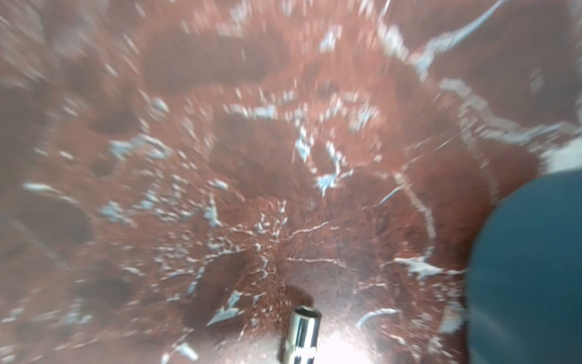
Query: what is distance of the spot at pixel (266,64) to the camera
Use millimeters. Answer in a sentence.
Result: Seen from the camera, the spot at pixel (266,64) lies at a depth of 121 millimeters.
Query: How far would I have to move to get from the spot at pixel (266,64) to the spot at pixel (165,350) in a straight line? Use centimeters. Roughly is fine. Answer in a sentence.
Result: As the crow flies, the spot at pixel (266,64) to the spot at pixel (165,350) is 11 centimeters.
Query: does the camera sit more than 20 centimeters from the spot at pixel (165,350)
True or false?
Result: False.
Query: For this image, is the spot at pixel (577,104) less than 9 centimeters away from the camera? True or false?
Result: False.
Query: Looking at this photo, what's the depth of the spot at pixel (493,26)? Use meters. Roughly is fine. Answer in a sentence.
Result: From where the picture was taken, the spot at pixel (493,26) is about 0.13 meters away.
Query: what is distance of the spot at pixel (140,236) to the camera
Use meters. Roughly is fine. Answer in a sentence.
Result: In this image, the depth of the spot at pixel (140,236) is roughly 0.12 meters.
